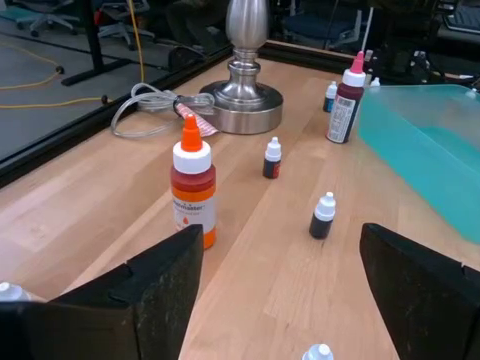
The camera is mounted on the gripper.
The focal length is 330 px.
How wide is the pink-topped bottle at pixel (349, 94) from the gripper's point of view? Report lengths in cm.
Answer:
Approx. 3.2 cm
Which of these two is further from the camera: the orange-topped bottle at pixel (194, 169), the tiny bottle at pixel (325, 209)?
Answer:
The tiny bottle
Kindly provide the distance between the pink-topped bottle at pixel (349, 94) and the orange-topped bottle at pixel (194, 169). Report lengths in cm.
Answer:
Approx. 26.3 cm
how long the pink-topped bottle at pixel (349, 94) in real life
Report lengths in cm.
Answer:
Approx. 12.0 cm
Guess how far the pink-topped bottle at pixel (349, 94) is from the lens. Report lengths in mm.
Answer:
Approx. 412 mm
